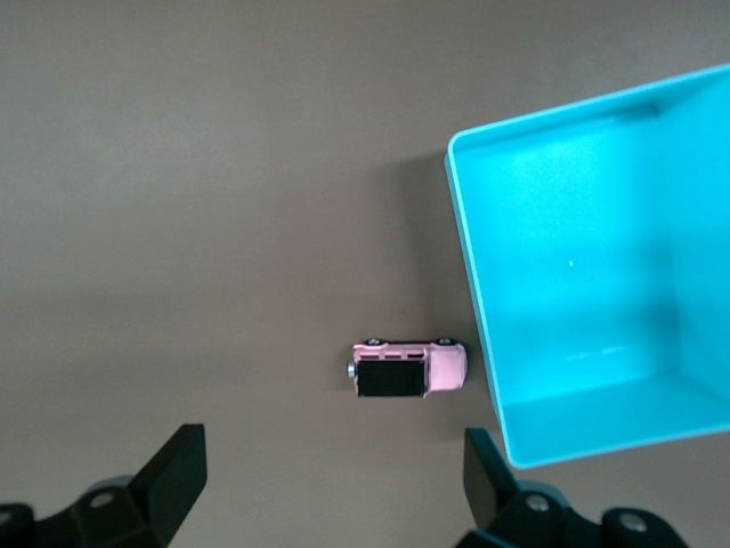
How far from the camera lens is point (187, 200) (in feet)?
1.578

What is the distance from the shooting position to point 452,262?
0.488 m

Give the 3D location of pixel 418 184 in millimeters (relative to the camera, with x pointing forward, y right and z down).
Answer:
(471, 54, -97)

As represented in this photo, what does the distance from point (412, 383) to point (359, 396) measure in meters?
0.059

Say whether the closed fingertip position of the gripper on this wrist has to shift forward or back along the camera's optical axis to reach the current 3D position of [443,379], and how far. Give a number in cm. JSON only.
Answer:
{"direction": "forward", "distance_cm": 31.9}

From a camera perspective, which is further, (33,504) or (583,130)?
(33,504)

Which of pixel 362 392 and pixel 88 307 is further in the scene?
pixel 88 307

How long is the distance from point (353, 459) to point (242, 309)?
0.747ft

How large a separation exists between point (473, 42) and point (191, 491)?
457mm

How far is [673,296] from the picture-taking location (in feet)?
1.536

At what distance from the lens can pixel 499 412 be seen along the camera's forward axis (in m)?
0.425

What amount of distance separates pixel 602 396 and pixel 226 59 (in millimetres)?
545

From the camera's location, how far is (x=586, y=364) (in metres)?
0.504

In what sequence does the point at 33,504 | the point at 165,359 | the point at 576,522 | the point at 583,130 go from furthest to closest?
the point at 33,504, the point at 165,359, the point at 583,130, the point at 576,522

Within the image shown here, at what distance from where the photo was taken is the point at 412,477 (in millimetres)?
544

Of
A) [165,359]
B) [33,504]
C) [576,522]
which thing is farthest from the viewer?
[33,504]

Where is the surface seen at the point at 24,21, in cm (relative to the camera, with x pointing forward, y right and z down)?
(44.8, -35.0, -26.0)

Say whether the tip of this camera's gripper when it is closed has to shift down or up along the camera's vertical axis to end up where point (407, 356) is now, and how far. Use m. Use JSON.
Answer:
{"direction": "down", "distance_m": 0.028}

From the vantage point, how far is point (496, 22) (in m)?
0.436

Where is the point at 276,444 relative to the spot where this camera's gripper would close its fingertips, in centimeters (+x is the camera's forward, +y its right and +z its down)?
(37.5, -10.1, 14.7)

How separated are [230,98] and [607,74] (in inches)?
15.19

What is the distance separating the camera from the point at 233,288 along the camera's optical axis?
50.0 cm

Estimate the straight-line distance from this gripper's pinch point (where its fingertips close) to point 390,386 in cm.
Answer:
31.8

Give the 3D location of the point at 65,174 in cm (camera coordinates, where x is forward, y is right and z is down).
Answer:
(47.9, -33.1, -11.1)

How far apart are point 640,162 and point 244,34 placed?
1.408 feet

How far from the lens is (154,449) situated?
545mm
